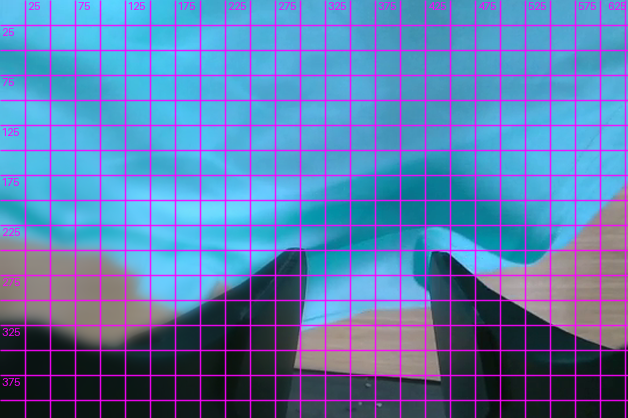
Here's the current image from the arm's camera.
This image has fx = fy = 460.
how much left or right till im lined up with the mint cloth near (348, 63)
0.009 metres left.
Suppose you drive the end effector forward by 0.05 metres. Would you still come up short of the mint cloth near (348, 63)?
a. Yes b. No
a
